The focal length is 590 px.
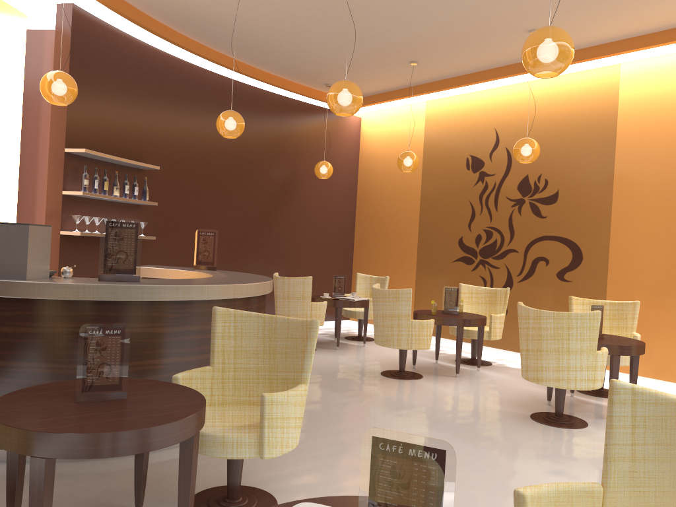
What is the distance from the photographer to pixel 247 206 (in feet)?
29.5

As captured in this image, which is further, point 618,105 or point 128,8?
point 618,105

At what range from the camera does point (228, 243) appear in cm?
872

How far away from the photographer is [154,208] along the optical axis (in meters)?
7.53

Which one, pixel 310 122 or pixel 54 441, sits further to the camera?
pixel 310 122

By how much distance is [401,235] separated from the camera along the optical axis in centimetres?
983

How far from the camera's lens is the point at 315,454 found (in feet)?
13.0

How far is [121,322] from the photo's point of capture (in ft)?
12.0

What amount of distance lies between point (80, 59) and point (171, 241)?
8.30 feet

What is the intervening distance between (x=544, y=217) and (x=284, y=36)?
4148 millimetres

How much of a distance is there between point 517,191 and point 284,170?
3.66 m

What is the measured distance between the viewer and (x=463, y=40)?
7094 mm

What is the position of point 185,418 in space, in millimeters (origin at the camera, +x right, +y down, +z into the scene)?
(-618, 668, 2366)

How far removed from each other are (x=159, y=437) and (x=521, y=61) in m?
7.09

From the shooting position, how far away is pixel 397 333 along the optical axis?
632cm

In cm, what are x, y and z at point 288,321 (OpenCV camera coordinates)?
(-28, 39, 338)

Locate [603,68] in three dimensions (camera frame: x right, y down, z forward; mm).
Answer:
(3339, -2324, 7374)

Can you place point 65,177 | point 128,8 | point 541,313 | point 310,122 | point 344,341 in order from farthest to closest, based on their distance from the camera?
point 310,122 > point 344,341 > point 128,8 > point 65,177 > point 541,313

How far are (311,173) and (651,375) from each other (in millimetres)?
5847

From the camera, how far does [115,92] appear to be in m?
6.83

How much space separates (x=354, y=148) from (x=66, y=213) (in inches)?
220

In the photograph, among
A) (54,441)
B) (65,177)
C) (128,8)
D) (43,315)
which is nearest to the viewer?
(54,441)
